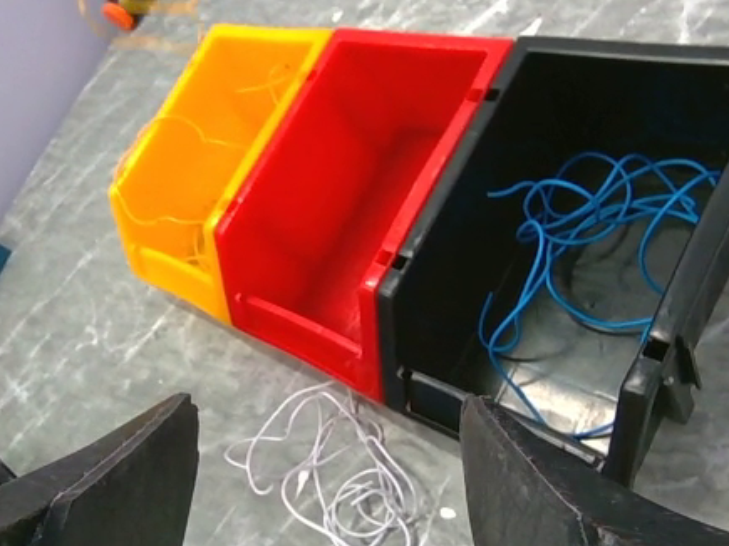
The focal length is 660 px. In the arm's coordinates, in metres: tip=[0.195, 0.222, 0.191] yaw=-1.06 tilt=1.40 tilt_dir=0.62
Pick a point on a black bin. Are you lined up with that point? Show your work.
Black bin: at (641, 72)
Where the gripper would land if lowered straight down: (563, 539)
Offset right in the image: about 0.078 m
Offset up in the image: about 0.168 m
Image right, in the arm's axes = (cos(yaw), sin(yaw)) = (cos(-1.06), sin(-1.06)) = (0.489, -0.872)
Image up, in the arm's axes = (-sin(yaw), cos(yaw)) = (0.872, 0.489)
Move = offset right * image right + offset up * image up = 0.078 * (0.489, -0.872) + 0.168 * (0.872, 0.489) = (0.185, 0.014) m
Goal = tip + move = (0.195, 0.222) + (0.185, 0.014) = (0.380, 0.236) m
Distance to move = sqrt(0.185^2 + 0.014^2) = 0.186 m
Lined up (within 0.02 m)? 0.186 >= 0.02, so no
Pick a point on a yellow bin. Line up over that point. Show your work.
Yellow bin: at (188, 148)
Where the gripper would land if lowered straight down: (563, 539)
Offset right in the image: about -0.206 m
Offset up in the image: about 0.273 m
Image right, in the arm's axes = (cos(yaw), sin(yaw)) = (cos(-1.06), sin(-1.06)) = (0.489, -0.872)
Image up, in the arm's axes = (-sin(yaw), cos(yaw)) = (0.872, 0.489)
Move = offset right * image right + offset up * image up = -0.206 * (0.489, -0.872) + 0.273 * (0.872, 0.489) = (0.137, 0.313) m
Goal = tip + move = (0.195, 0.222) + (0.137, 0.313) = (0.332, 0.535) m
Distance to move = sqrt(0.137^2 + 0.313^2) = 0.342 m
Lined up before the move (within 0.02 m)? 0.342 >= 0.02, so no
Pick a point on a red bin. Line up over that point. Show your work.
Red bin: at (356, 181)
Where the gripper would land if lowered straight down: (563, 539)
Offset right in the image: about -0.094 m
Offset up in the image: about 0.225 m
Image right, in the arm's axes = (cos(yaw), sin(yaw)) = (cos(-1.06), sin(-1.06)) = (0.489, -0.872)
Image up, in the arm's axes = (-sin(yaw), cos(yaw)) = (0.872, 0.489)
Move = offset right * image right + offset up * image up = -0.094 * (0.489, -0.872) + 0.225 * (0.872, 0.489) = (0.150, 0.192) m
Goal = tip + move = (0.195, 0.222) + (0.150, 0.192) = (0.345, 0.414) m
Distance to move = sqrt(0.150^2 + 0.192^2) = 0.244 m
Lined up before the move (within 0.02 m)? 0.244 >= 0.02, so no
